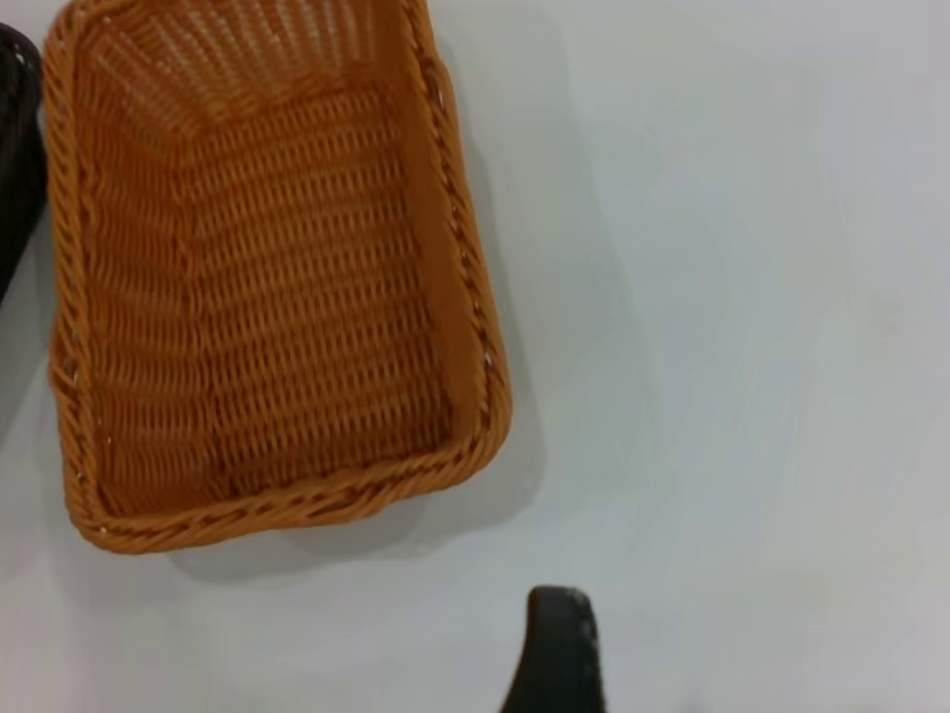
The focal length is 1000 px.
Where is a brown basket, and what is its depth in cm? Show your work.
Pixel: (279, 354)
Endpoints: (57, 276), (474, 223)
Span in the image = √((474 - 57)² + (276 - 223)²) = 420 px
True span ≈ 19.9 cm
Depth = focal length · true span / span in the image = 1000 · 19.9 / 420 = 47.4 cm
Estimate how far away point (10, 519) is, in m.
0.525
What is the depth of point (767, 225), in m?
0.506
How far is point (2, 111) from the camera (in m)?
0.514
